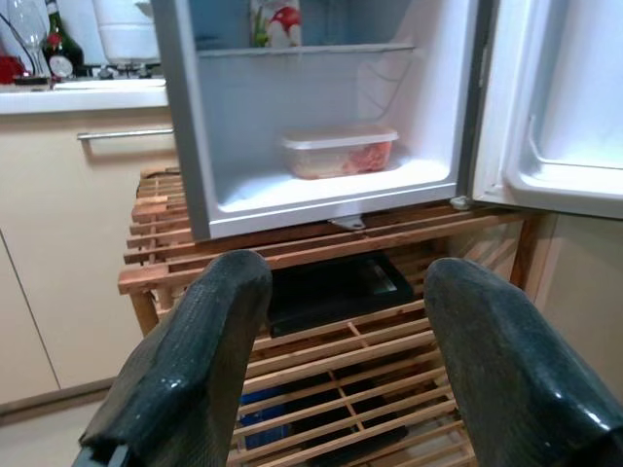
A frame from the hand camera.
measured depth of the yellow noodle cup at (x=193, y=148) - yellow noodle cup not found
